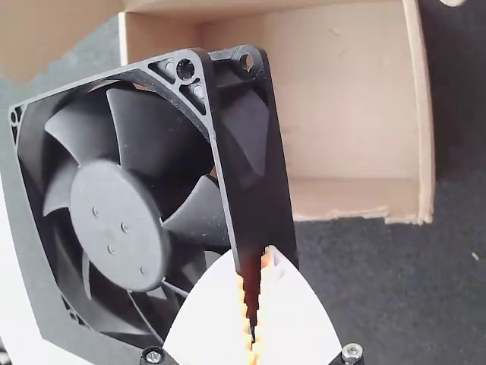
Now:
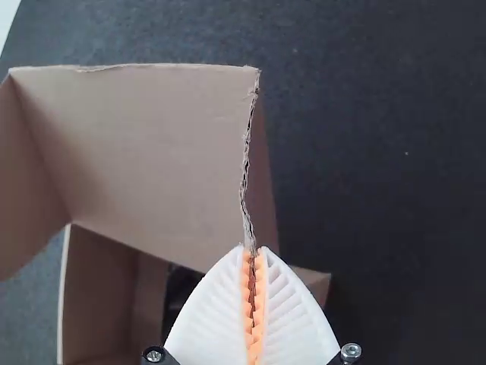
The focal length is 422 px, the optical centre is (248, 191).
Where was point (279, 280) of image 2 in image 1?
moved
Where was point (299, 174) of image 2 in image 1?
out of view
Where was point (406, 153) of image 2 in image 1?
out of view
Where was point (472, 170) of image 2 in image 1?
out of view
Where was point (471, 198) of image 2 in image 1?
out of view
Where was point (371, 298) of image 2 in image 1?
[464, 17]
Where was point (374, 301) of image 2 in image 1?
[468, 19]
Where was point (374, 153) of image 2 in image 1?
out of view
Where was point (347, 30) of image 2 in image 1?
out of view
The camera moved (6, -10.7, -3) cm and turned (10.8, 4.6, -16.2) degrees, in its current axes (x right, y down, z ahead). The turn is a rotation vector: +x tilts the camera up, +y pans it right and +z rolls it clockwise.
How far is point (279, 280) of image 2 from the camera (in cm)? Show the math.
Match in image 1: it moved, so can't triangulate
Estimated depth ≈ 13.1 cm
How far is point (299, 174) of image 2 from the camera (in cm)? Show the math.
Match in image 1: out of view, so can't triangulate
Estimated depth ≈ 30.8 cm
